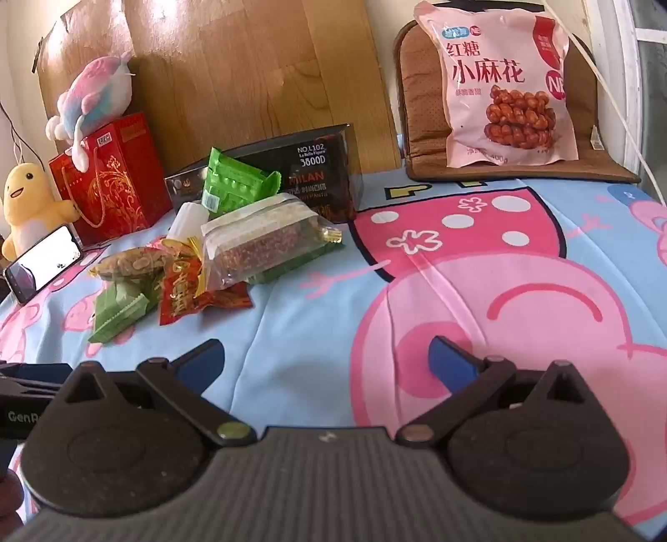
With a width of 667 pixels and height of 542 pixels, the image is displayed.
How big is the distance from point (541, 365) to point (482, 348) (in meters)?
0.033

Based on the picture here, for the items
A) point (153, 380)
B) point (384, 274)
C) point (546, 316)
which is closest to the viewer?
point (153, 380)

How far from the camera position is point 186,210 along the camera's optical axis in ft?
0.881

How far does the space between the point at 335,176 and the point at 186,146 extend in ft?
1.197

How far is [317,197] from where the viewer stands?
279 mm

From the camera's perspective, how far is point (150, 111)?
17.69 inches

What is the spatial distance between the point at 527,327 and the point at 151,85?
2.045 feet

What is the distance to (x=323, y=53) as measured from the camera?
37.2 centimetres

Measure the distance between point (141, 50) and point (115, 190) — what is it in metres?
0.266

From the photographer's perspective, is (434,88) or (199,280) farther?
(434,88)

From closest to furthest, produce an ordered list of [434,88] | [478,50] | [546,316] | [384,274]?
1. [546,316]
2. [384,274]
3. [478,50]
4. [434,88]

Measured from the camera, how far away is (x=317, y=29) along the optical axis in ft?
1.147

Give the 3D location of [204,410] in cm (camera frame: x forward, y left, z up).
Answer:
(6.3, 2.9, -3.3)

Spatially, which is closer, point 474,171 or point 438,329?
point 438,329

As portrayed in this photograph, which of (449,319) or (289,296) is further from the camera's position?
(289,296)

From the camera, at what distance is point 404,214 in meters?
0.281

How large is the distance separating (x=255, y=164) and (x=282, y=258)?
0.370 feet

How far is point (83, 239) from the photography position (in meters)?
0.463

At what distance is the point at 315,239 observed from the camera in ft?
0.712

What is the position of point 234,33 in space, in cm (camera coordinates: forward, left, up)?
(36.0, 14.4, 36.4)

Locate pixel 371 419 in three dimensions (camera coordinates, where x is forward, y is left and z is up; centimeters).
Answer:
(12.5, -1.9, -6.6)

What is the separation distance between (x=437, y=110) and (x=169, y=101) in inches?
17.54

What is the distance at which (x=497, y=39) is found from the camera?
0.855 feet
